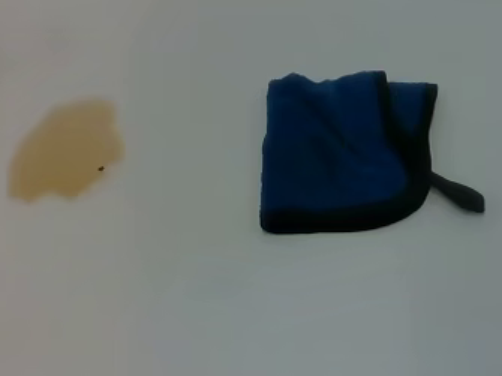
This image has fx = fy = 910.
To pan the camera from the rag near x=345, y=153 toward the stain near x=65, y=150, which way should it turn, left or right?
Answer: Left.
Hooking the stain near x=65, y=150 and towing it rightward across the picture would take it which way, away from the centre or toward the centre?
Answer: Toward the centre.
